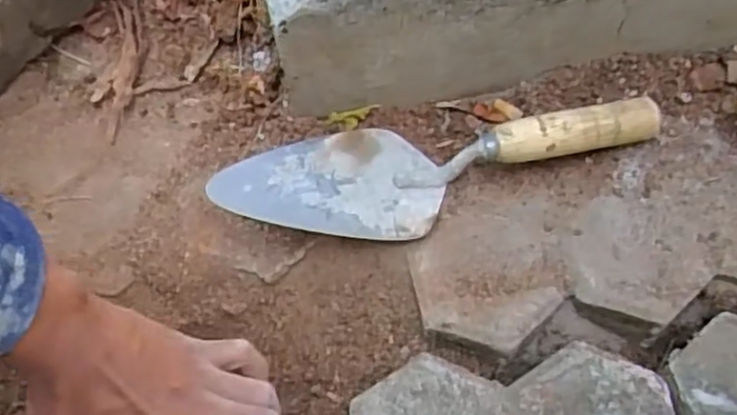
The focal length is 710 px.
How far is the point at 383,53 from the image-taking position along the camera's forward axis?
1.645 feet

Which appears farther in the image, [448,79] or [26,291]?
[448,79]

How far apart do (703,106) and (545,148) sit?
0.15 metres

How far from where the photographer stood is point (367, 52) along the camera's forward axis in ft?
1.63

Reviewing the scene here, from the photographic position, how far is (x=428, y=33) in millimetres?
491

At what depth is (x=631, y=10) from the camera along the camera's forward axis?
20.21 inches

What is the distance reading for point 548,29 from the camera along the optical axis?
20.17 inches

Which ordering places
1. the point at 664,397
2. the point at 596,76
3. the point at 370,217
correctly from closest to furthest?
the point at 664,397 < the point at 370,217 < the point at 596,76

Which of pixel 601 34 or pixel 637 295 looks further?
pixel 601 34

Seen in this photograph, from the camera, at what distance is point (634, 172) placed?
1.687 feet

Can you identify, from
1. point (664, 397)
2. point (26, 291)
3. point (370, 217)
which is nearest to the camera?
point (26, 291)

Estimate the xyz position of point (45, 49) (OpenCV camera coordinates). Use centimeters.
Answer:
(-27.7, -13.6, 60.9)

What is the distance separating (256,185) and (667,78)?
33.0 centimetres

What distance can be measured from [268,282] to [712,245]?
308mm

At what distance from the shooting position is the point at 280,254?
1.638 ft

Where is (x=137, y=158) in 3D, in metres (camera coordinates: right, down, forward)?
(-0.179, -0.038, 0.550)

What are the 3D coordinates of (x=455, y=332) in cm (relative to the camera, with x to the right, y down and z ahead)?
(5.7, 8.3, 46.9)

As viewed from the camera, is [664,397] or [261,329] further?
[261,329]

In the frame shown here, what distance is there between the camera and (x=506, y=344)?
1.522 feet

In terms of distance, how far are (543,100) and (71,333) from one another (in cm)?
37.5

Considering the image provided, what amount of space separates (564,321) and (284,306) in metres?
0.20

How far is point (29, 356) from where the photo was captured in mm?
345

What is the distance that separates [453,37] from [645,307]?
0.738 ft
